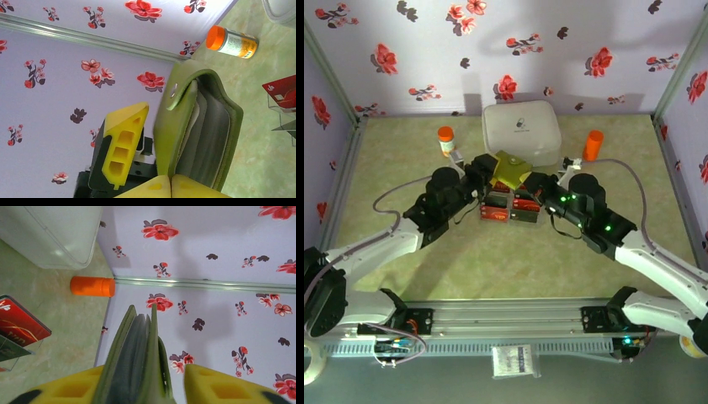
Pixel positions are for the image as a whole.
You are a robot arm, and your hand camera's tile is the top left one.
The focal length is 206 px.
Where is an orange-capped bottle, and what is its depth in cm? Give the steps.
Position in the image: (231, 41)
Opposite edges: (207, 35), (255, 50)
Size in pixels = √((255 - 207)² + (50 - 35)²) = 50 px
Physical size ≈ 11.6 cm
Distance = focal length · physical size / size in pixels = 206 · 11.6 / 50 = 47.8 cm
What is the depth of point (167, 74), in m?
0.885
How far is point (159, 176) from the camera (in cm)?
8.8
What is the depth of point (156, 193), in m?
0.074
